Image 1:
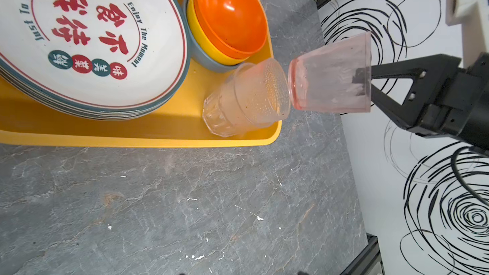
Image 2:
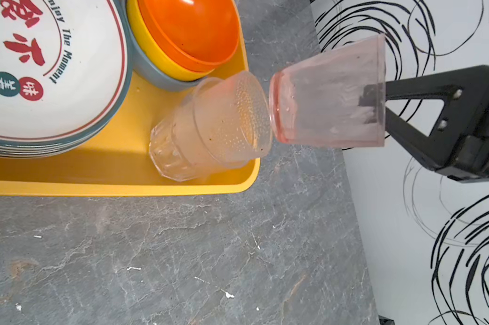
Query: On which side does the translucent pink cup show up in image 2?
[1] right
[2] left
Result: 1
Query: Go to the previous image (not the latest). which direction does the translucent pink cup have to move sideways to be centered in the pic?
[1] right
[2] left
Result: 2
